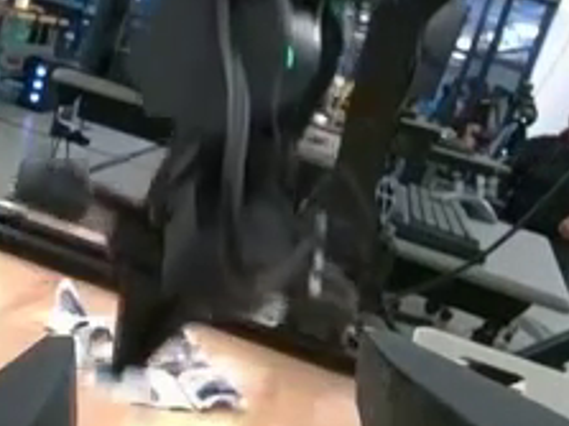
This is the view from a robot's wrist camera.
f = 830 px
<question>Please identify which of the spot at (x=284, y=389) and the spot at (x=205, y=276) is nearest the camera.</question>
<answer>spot at (x=205, y=276)</answer>
<question>How far from the camera would you say the spot at (x=184, y=243) is in centimeters? No need to be exact. Digits only.</question>
<answer>34</answer>
<question>Please give distance of the spot at (x=516, y=49) from the spot at (x=284, y=389). I need it in centimeters. No need to be exact. Digits only.</question>
<answer>480</answer>
<question>how far away is the spot at (x=8, y=292) from the camera in this shot
I need it in centimeters. No need to be exact. Digits only.</question>
<answer>69</answer>
<question>What's the front-to-back distance from the spot at (x=271, y=271) to the spot at (x=511, y=54), relative to the camera in centimeters? No need to be exact. Digits only.</question>
<answer>482</answer>
